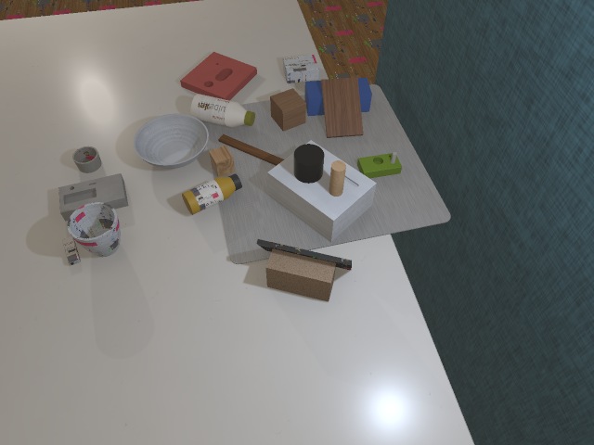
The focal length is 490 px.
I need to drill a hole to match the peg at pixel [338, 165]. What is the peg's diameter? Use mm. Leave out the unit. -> 25
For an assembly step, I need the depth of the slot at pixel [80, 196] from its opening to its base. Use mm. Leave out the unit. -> 9
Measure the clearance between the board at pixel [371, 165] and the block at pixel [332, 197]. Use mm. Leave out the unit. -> 41
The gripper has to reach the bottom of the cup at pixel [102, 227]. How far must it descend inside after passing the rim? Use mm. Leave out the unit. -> 71
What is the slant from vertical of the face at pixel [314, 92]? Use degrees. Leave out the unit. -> 90
